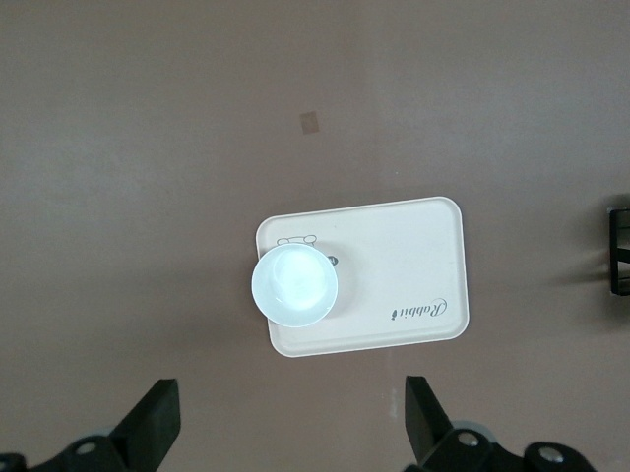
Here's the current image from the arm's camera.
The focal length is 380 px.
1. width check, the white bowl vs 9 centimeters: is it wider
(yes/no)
yes
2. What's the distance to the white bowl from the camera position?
Close to 56.3 centimeters.
